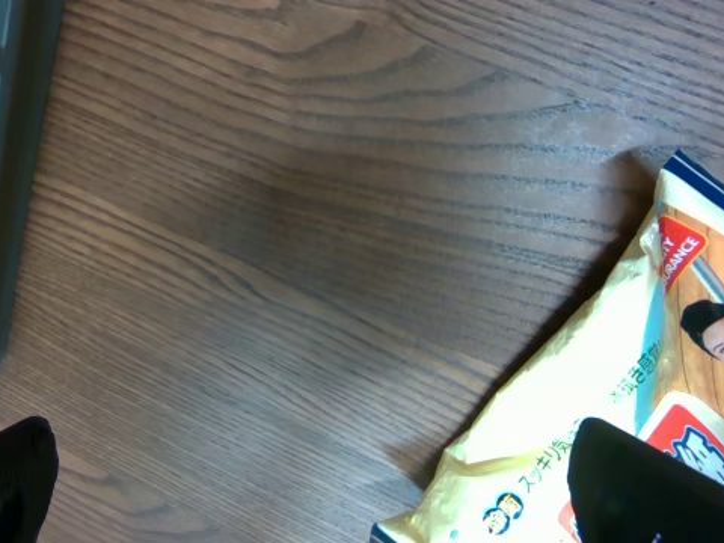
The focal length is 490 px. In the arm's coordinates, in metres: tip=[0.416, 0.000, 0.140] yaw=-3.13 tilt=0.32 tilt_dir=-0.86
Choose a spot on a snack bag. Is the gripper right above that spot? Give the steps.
Snack bag: at (661, 359)
Going straight down, the gripper lands at: (366, 280)
Error right in the image ≈ 0.115 m
Error up in the image ≈ -0.016 m
Image right, in the arm's axes = (cos(yaw), sin(yaw)) = (cos(-3.13), sin(-3.13)) = (-1.000, -0.012)
Image up, in the arm's axes = (-sin(yaw), cos(yaw)) = (0.012, -1.000)
Move = error right × image right + error up × image up = 0.115 × (-1.000, -0.012) + (-0.016) × (0.012, -1.000) = (-0.115, 0.015) m
Goal = tip + move = (0.416, 0.000) + (-0.115, 0.015) = (0.301, 0.015) m
Distance to move = √((-0.115)² + 0.015²) = 0.116 m
Lined up (within 0.02 m)? 0.116 ≥ 0.02, so no
